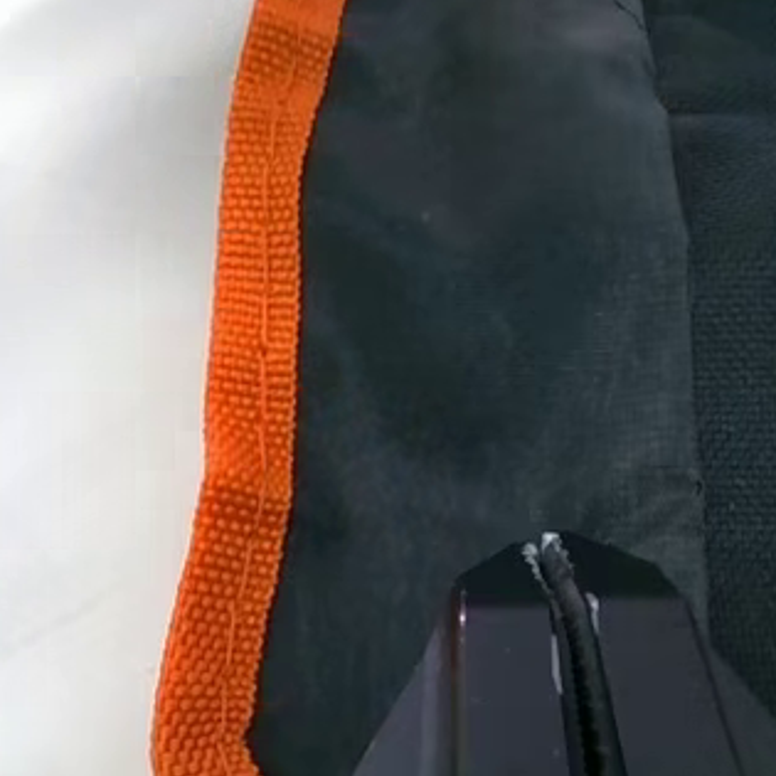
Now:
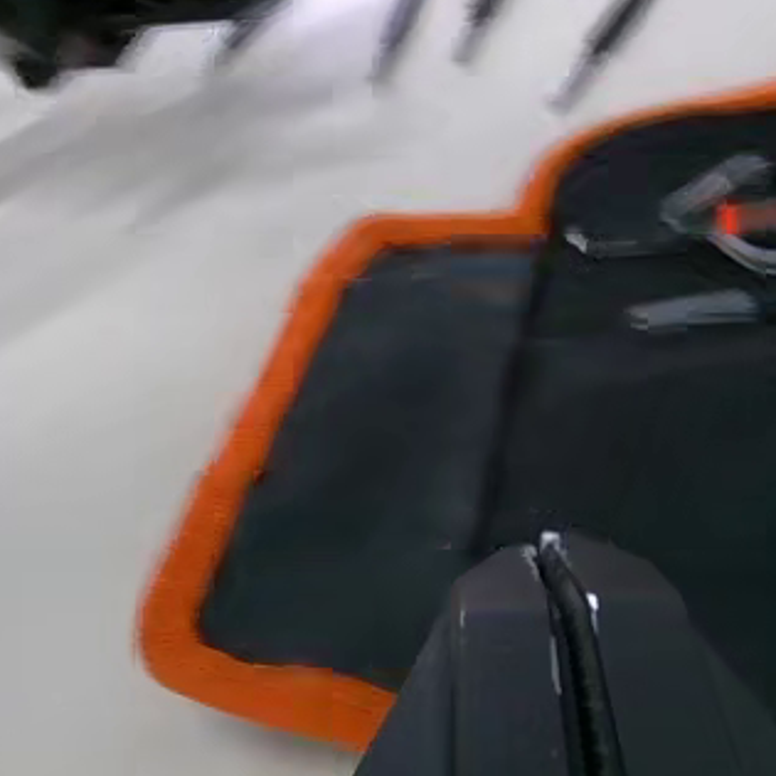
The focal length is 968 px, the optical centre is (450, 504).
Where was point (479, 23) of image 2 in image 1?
out of view
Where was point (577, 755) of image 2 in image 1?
on the gripper
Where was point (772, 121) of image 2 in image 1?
out of view
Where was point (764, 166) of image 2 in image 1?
out of view
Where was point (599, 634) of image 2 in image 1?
on the gripper
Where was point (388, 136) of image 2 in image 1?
out of view
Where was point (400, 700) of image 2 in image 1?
on the gripper
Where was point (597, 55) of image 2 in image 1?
out of view
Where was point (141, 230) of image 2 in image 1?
out of view
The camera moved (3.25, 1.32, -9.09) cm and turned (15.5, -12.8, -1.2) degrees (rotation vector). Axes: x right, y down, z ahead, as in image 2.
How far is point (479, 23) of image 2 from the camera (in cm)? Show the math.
Same point in image 1: out of view, so can't triangulate
Estimated depth ≈ 35.8 cm
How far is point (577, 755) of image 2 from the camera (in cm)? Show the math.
Same point in image 1: it moves with the camera, so can't triangulate
Estimated depth ≈ 6.4 cm
